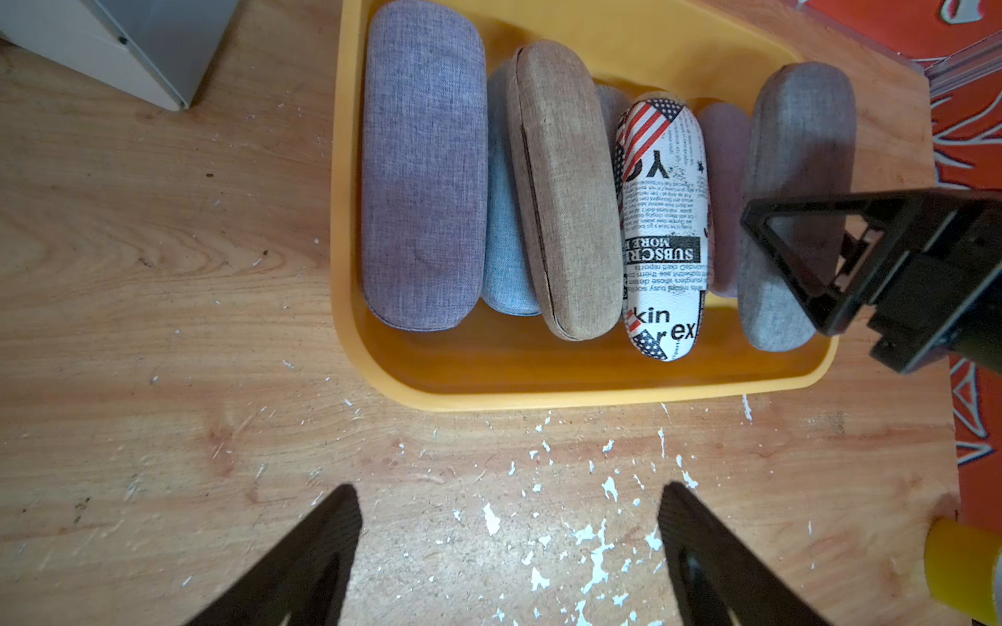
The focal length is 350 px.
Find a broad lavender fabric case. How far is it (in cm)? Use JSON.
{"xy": [426, 74], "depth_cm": 17.6}
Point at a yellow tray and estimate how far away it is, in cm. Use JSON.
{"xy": [669, 44], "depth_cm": 25.9}
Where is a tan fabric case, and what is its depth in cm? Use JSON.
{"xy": [565, 188], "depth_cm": 18.7}
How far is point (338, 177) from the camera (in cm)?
15.6
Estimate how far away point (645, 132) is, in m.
0.22
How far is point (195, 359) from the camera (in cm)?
19.1
